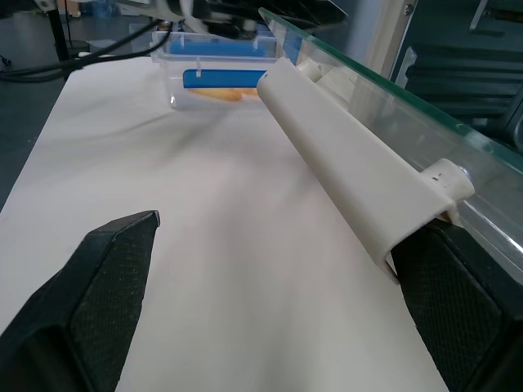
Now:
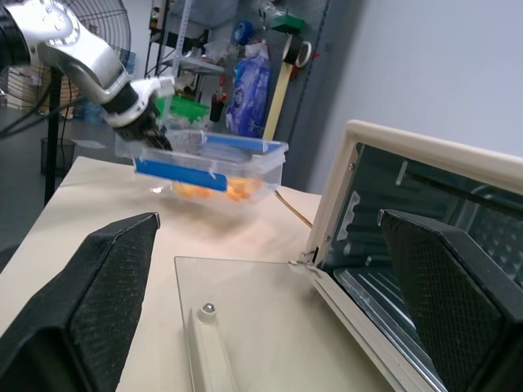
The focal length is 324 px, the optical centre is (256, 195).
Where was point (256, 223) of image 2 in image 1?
hidden
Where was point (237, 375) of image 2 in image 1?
[273, 275]
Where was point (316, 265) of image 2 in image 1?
hidden
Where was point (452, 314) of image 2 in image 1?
on the gripper
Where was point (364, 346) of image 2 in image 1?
hidden
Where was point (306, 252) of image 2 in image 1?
hidden
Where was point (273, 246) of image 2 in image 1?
hidden
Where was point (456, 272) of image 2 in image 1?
on the gripper
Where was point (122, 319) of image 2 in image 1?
on the gripper
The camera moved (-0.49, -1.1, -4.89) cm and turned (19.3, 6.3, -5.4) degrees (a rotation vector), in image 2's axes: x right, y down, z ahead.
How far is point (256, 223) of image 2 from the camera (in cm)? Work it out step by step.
Match in image 1: hidden, so can't triangulate
Estimated depth ~ 51.8 cm
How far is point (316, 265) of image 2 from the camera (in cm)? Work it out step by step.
Match in image 1: hidden, so can't triangulate
Estimated depth ~ 34.1 cm
